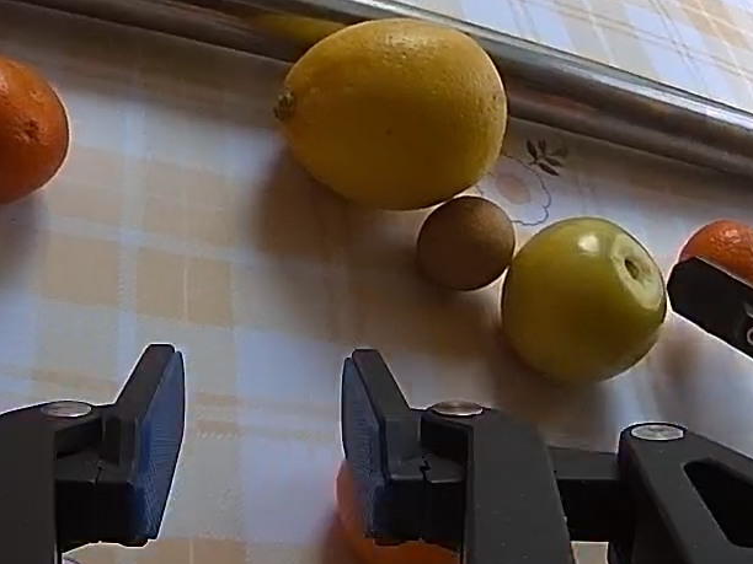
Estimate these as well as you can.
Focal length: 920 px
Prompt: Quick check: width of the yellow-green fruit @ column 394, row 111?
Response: 6.3 centimetres

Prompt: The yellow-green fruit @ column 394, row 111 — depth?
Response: 23.9 centimetres

